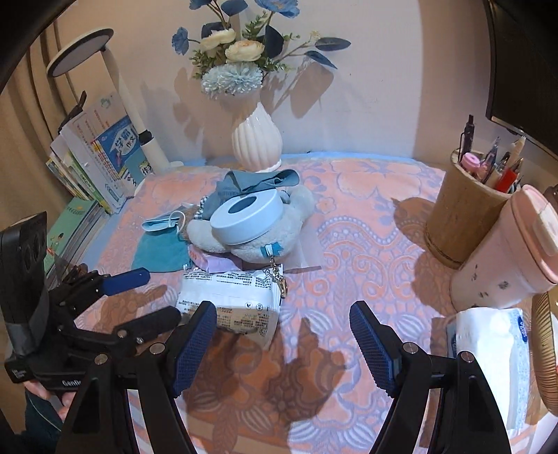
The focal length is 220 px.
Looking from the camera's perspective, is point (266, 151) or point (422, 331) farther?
point (266, 151)

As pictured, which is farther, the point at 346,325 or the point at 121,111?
the point at 121,111

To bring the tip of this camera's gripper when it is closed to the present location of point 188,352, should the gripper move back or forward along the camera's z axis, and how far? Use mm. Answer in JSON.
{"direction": "back", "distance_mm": 53}

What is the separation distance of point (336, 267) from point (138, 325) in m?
0.20

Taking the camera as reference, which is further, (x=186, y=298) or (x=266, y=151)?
(x=266, y=151)

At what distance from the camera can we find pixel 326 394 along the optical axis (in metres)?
0.16

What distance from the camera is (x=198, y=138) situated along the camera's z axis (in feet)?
1.51

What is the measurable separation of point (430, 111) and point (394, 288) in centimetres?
33.9

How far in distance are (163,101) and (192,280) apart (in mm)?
471

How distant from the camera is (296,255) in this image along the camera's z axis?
0.746ft

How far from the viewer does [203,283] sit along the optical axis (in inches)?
7.73

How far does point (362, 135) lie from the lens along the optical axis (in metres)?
0.36

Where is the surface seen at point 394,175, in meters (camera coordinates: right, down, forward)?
(0.189, -0.122, 0.311)

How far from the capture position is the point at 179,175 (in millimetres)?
433

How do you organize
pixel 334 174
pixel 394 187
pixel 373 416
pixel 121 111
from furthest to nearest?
1. pixel 121 111
2. pixel 334 174
3. pixel 394 187
4. pixel 373 416

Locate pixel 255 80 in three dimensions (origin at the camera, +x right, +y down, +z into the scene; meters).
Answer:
(-0.036, -0.237, 0.237)

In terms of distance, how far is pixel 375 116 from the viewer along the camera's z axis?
1.055 ft

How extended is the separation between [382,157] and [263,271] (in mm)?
346

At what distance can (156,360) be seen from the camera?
6.4 cm

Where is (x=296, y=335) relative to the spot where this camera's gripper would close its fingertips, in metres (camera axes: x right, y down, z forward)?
(0.014, 0.050, 0.071)

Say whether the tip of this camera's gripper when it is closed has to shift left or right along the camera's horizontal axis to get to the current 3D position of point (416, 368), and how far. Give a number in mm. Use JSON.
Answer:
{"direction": "right", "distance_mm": 49}

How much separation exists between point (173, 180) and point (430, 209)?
19.57 inches

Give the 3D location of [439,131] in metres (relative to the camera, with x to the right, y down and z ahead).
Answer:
(0.308, -0.226, 0.287)

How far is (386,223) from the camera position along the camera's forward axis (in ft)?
0.85

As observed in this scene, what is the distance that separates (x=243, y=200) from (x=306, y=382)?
177 mm

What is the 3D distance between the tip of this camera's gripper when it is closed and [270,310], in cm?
6.8

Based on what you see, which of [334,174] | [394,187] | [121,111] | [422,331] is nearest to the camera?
[422,331]
